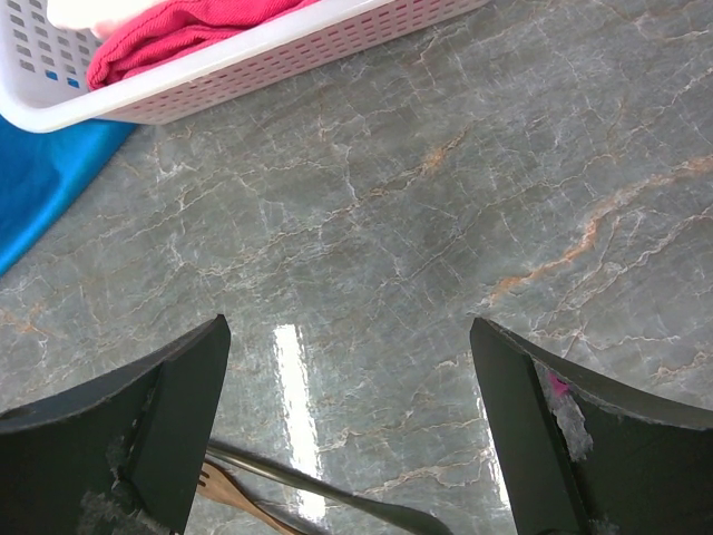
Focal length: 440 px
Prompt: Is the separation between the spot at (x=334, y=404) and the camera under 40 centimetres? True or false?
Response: True

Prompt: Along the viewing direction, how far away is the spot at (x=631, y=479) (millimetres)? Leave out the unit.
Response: 65

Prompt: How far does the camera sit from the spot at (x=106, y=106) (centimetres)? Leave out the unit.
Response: 23.6

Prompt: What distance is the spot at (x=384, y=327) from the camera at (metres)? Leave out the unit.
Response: 0.305

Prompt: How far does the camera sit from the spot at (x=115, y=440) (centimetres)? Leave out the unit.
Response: 8.0

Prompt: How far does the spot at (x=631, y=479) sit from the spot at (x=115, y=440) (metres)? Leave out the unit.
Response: 0.087

